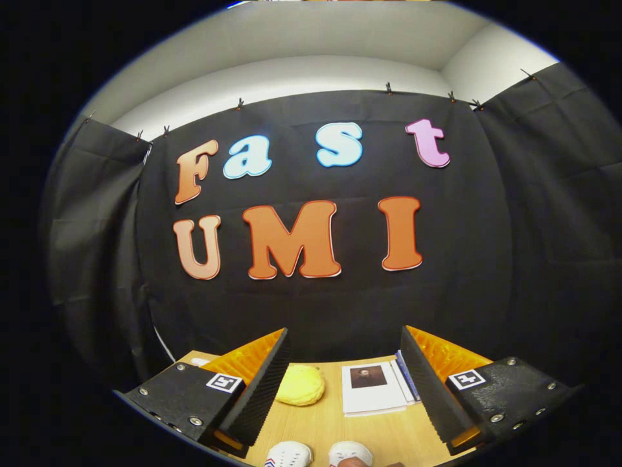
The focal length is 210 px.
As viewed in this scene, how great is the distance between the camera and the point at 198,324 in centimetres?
89.4

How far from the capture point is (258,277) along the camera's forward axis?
2.796 feet

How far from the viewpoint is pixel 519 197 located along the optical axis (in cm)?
62.1

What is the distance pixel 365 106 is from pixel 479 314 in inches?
49.97

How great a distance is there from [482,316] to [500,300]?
13.5 centimetres

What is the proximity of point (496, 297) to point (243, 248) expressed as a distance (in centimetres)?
118.7

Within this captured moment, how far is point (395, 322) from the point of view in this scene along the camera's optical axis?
29.15 inches

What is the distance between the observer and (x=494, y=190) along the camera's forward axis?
709 millimetres

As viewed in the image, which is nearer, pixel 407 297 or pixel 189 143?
pixel 407 297

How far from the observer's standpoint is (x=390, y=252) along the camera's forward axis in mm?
771

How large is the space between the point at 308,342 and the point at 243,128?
120.4 centimetres

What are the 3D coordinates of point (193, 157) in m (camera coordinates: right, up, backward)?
(-0.670, 0.476, -0.982)

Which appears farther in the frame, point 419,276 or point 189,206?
point 189,206

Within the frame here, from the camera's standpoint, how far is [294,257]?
83.1cm

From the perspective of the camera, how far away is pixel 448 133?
770 millimetres

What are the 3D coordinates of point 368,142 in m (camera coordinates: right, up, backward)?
(0.235, 0.457, -0.821)

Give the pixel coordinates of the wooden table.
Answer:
[328,424]
